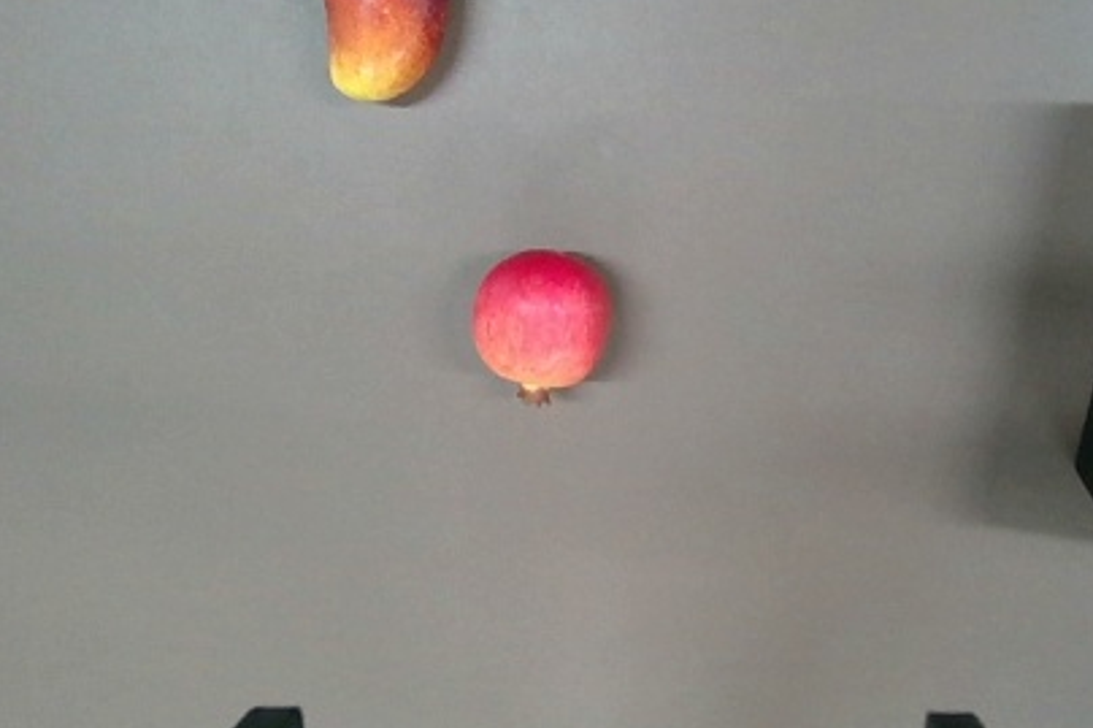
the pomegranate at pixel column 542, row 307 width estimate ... 7.9 centimeters.
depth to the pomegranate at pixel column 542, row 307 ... 56.2 centimeters.
